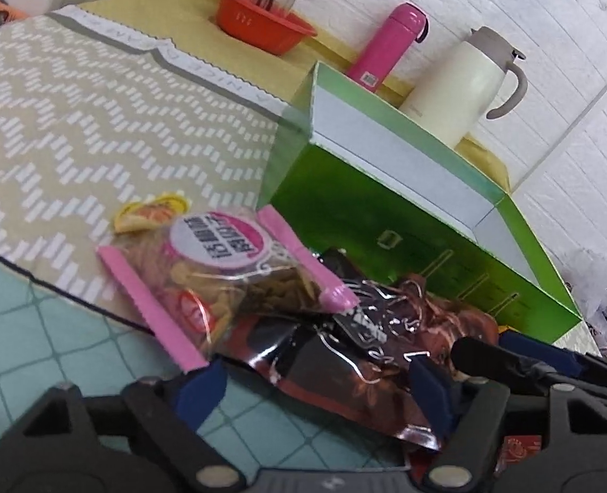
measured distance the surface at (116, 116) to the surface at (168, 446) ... 0.244 m
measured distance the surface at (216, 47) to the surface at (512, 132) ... 0.666 m
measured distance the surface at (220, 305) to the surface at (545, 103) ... 0.888 m
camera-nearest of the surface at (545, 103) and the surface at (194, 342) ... The surface at (194, 342)
